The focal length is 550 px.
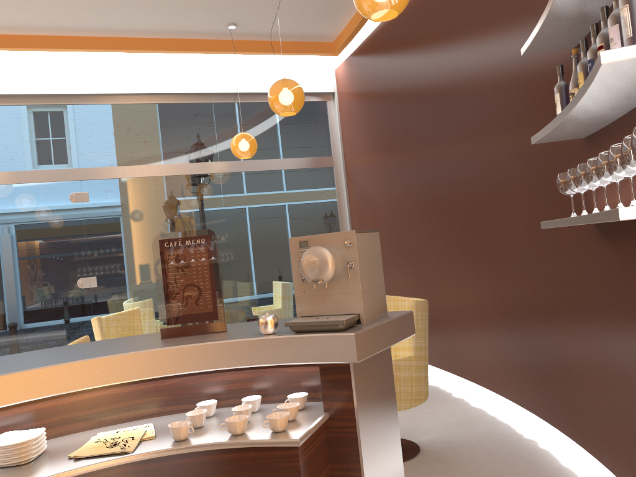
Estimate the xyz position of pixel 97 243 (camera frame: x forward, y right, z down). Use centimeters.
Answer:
(647, -259, 6)

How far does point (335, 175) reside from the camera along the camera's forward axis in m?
7.46

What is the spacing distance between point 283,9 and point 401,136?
6.13ft

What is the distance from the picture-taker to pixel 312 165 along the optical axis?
24.2ft

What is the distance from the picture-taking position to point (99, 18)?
5680mm

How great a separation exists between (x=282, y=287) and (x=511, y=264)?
373cm

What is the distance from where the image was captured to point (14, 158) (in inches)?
246

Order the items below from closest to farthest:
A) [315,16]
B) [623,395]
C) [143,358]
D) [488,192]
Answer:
1. [143,358]
2. [623,395]
3. [488,192]
4. [315,16]

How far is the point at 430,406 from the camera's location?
4584mm

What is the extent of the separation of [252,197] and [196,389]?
512cm

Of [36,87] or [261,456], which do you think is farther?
[36,87]

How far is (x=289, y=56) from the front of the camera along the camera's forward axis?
699 cm

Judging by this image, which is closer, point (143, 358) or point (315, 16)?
point (143, 358)

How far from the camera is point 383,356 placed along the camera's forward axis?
215 centimetres

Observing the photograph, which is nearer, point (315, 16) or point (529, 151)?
point (529, 151)

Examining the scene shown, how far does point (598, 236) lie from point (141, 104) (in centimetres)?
560

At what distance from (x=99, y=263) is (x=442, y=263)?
395 centimetres

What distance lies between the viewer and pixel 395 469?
2138 mm

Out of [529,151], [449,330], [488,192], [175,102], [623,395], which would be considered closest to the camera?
[623,395]

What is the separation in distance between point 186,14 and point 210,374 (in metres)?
4.77

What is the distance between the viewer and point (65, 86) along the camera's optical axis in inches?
251

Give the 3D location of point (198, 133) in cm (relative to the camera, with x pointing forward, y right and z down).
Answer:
(692, -150, -132)

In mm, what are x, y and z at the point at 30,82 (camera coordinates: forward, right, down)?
(6259, -3264, -1768)
